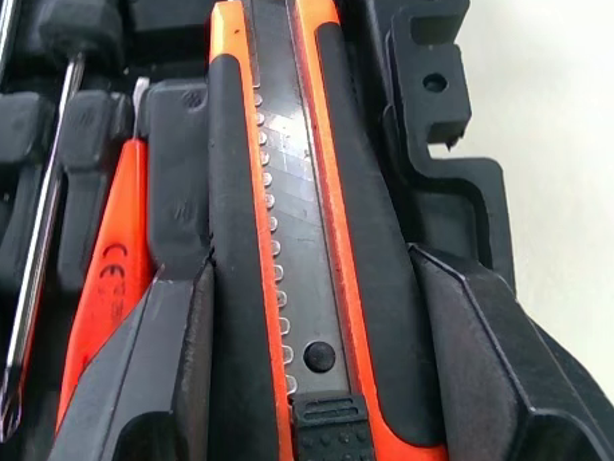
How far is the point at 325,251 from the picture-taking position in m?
0.093

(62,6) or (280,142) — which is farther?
(62,6)

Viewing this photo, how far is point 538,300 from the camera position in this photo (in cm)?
12.0

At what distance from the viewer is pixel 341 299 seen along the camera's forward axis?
0.287 ft

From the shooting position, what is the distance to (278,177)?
98 millimetres

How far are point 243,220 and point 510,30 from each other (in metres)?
0.100

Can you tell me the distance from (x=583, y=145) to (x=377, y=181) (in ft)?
0.214

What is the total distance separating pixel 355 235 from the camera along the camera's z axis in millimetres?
92

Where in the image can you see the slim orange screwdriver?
(109, 275)

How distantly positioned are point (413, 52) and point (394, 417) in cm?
7.5

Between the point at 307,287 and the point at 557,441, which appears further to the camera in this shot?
the point at 307,287

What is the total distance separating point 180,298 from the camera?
0.076 meters

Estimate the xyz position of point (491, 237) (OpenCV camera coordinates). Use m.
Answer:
(0.035, 0.001, 0.102)

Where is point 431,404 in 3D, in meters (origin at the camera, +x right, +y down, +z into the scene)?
(0.018, 0.026, 0.080)

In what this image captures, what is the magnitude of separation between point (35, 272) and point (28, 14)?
8.0 centimetres

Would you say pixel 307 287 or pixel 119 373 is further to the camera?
pixel 307 287

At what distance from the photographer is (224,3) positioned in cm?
11.3

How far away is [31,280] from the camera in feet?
0.370
